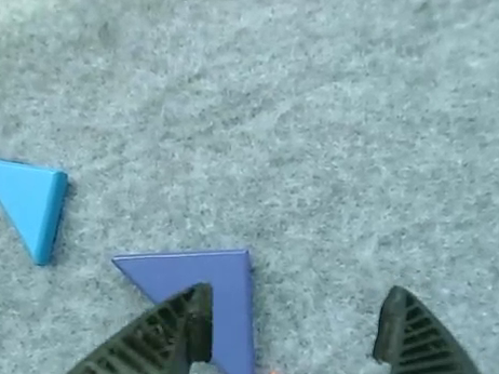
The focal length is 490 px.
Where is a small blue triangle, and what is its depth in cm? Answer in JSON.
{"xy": [30, 194], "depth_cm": 17.3}
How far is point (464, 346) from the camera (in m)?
0.16
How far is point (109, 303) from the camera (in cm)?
17.2
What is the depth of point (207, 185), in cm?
17.6
